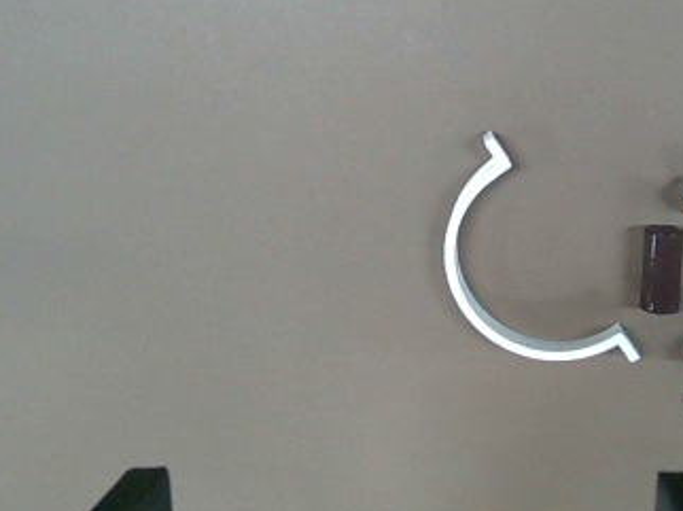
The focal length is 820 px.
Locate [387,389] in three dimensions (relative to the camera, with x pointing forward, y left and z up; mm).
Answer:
(661, -38, -105)

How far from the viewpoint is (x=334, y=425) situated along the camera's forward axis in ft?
2.228

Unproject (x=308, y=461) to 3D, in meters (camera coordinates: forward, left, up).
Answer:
(0.692, 0.025, -0.167)

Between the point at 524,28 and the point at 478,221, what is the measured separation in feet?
0.478

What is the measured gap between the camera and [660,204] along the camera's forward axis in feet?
1.893

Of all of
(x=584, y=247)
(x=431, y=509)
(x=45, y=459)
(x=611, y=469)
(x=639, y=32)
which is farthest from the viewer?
(x=45, y=459)

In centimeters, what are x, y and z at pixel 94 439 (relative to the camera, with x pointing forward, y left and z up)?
(72.9, 20.2, -15.2)

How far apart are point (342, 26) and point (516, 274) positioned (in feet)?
0.737

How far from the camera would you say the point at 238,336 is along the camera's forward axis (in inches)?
26.63

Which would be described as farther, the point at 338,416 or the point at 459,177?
the point at 338,416

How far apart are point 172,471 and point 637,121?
471mm

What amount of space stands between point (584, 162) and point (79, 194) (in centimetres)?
39.0

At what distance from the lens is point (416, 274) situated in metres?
0.631

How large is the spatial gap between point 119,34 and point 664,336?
1.538 ft

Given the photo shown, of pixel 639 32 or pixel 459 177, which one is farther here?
pixel 459 177

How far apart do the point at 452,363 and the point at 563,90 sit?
22.7cm

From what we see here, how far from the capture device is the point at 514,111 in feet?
1.914

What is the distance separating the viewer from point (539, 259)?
23.92 inches

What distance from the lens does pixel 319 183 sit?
2.066 feet

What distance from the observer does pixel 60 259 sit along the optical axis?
2.271ft

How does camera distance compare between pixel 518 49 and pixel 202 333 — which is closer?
pixel 518 49

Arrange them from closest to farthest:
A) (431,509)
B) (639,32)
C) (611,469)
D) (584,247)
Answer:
(639,32)
(584,247)
(611,469)
(431,509)

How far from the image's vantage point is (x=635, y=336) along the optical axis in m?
0.606
